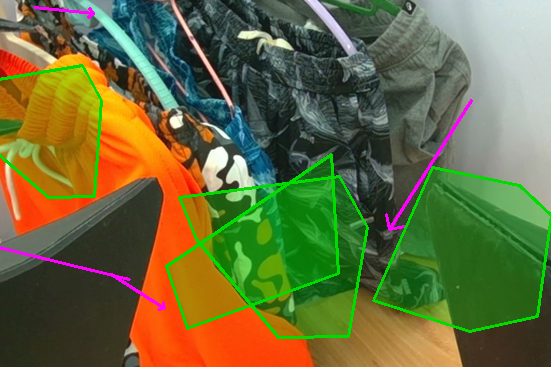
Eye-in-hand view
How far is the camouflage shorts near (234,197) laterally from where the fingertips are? Left: 1.8 in.
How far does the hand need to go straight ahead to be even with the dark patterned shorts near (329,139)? 9.8 in.
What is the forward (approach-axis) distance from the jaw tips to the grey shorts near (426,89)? 12.5 in.
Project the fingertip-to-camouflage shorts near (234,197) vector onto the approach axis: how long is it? 4.5 in.
